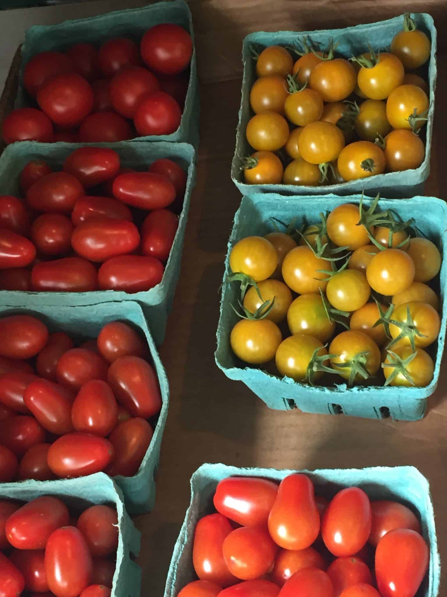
Is it more than 100 cm from the camera to the shiny red tomato near column 294, row 514?
no
How far away does the oval red tomato near column 79, row 455 sit from the point where this was shot?
Roughly 56.3 cm.
From the camera, how far is the yellow cherry tomato near column 412, row 369?
It's about 56.3 cm away.
I want to know how far pixel column 378, row 224 is from the camera.
Pixel column 378, row 224 sits about 61.9 cm away.
